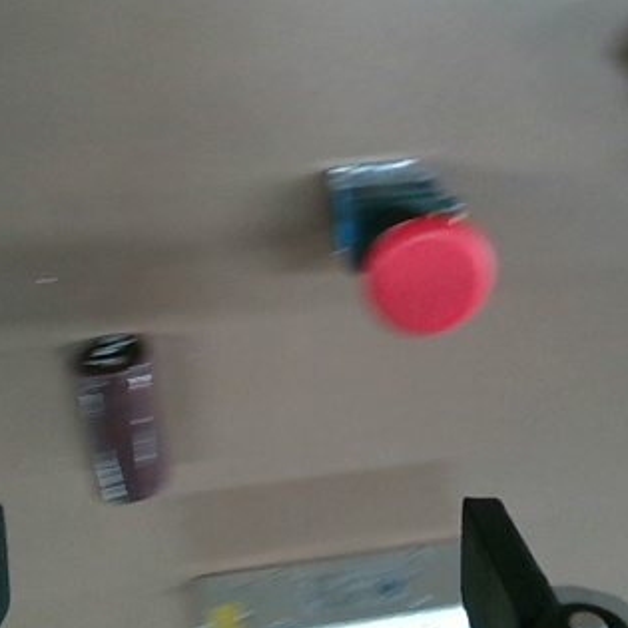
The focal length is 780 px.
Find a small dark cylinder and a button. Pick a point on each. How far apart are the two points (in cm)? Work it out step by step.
Small dark cylinder: at (124, 421), depth ≈ 30.5 cm
Button: at (425, 272), depth ≈ 24.1 cm
Offset across the image ≈ 12.4 cm
Depth offset = 30.5 − 24.1 = 6.4 cm
Straight-line distance = √(offset across the image² + depth offset²) = √(12.4² + 6.4²) = 14.0 cm
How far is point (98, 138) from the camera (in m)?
0.283
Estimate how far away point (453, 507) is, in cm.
37.2
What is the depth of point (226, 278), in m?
0.311
